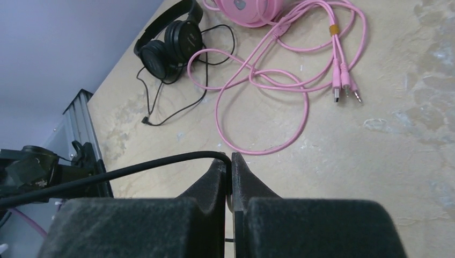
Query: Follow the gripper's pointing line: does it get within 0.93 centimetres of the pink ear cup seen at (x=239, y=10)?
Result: no
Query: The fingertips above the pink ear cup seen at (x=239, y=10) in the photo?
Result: no
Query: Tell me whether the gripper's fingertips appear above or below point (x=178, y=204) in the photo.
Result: above
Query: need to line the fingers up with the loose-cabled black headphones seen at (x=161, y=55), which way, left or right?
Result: left
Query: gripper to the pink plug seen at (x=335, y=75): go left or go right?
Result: right
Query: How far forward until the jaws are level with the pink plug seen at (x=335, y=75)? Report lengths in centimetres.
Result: 12.6 centimetres
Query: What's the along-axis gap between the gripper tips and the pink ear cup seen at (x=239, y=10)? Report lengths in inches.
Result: 9.9 inches
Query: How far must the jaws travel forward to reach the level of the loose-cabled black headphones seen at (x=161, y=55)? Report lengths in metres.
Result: 0.267 metres
